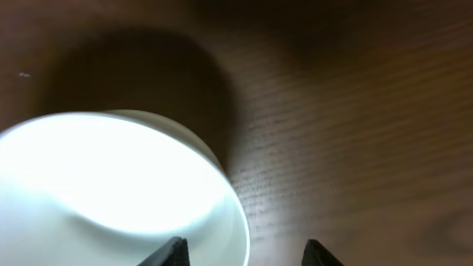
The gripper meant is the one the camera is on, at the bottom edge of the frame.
**Question:** Along the approach direction, how far must the gripper still advance to reach the white bowl seen at (91, 184)?
**Answer:** 2.4 in

**Question:** Determine the left-right offset of the white bowl seen at (91, 184) from the fingertips.
**Answer:** left: 3.2 in

